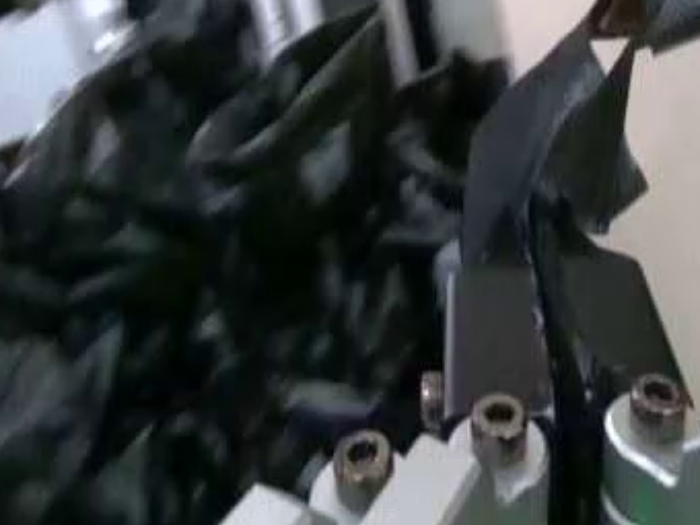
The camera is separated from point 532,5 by 682 millimetres.
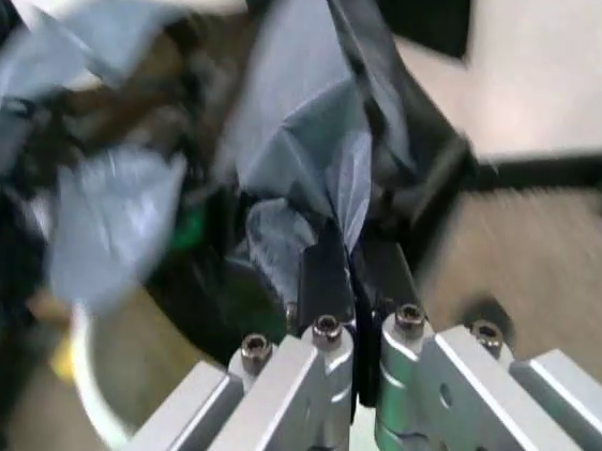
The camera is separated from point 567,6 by 404 millimetres.
